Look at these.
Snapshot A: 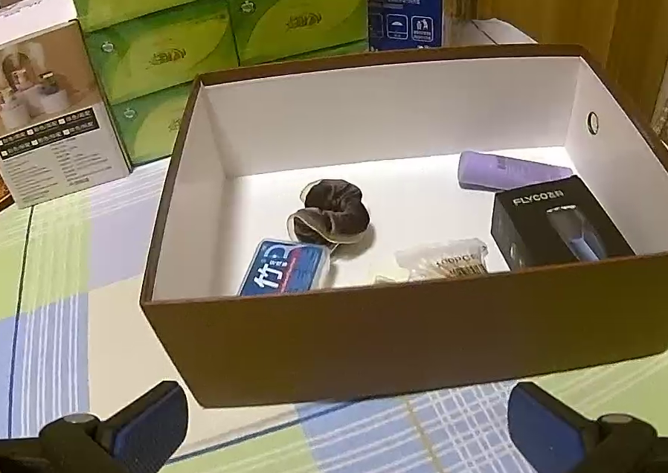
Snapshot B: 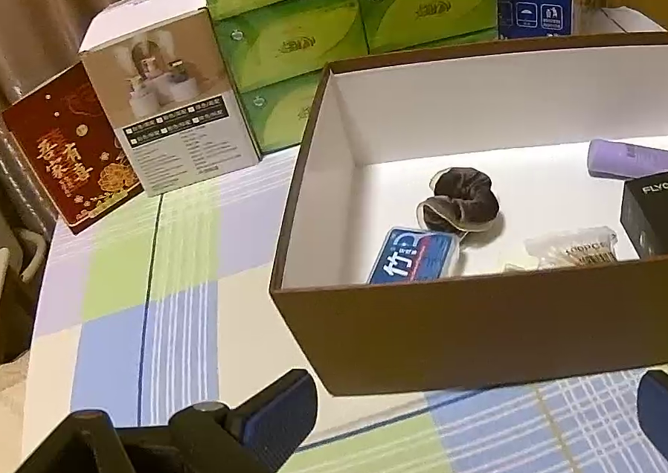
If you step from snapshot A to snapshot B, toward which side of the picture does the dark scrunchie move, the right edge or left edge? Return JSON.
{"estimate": "right edge"}
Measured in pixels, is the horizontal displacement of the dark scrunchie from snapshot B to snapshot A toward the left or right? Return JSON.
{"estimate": "left"}
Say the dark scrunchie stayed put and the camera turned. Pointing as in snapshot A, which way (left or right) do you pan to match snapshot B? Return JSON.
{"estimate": "left"}
